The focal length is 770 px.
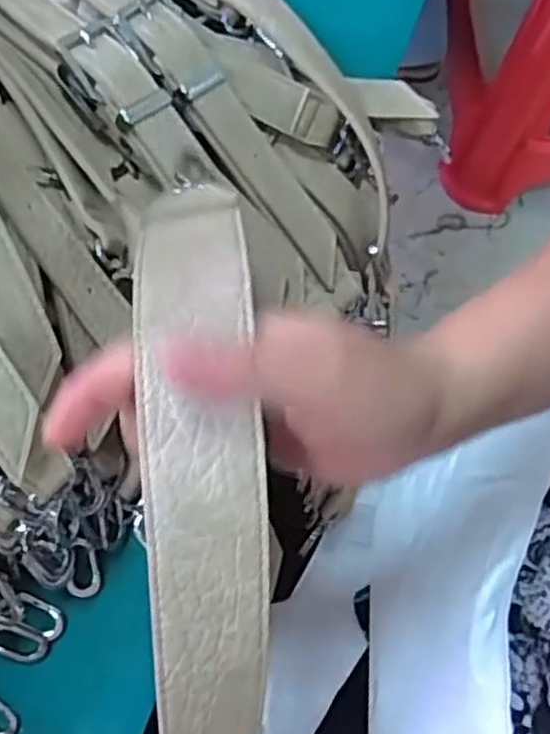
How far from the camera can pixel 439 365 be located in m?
0.27

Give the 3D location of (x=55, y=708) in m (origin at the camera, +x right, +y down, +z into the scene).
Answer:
(-0.102, 0.159, 0.327)

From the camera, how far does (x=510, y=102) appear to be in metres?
1.18

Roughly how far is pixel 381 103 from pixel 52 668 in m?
0.34

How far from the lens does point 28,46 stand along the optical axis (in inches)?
14.93

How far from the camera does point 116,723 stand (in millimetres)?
328

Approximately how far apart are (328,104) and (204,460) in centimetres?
24.1

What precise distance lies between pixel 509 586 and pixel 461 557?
53mm

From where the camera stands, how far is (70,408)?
0.793 feet

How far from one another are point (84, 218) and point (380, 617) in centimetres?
29.1

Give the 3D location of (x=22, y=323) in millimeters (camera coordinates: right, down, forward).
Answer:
(-96, -14, 283)

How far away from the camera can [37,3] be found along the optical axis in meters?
0.39

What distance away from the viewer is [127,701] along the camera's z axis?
33.3 centimetres

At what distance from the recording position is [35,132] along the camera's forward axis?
332 mm

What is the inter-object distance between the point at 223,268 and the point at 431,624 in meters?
0.27

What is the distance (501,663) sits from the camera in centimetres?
38.7

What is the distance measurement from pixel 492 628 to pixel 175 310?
0.26m

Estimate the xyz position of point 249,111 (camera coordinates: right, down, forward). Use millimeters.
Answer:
(-16, -124, 406)
